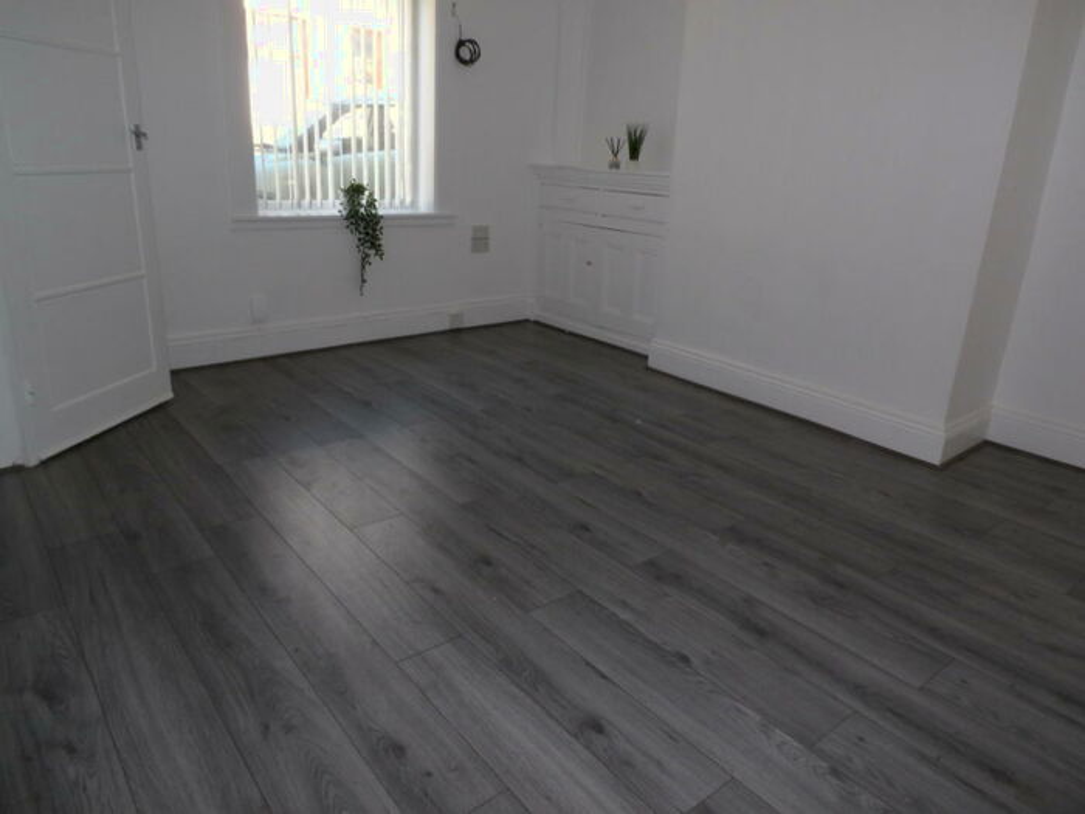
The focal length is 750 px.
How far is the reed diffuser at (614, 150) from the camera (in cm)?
474.3
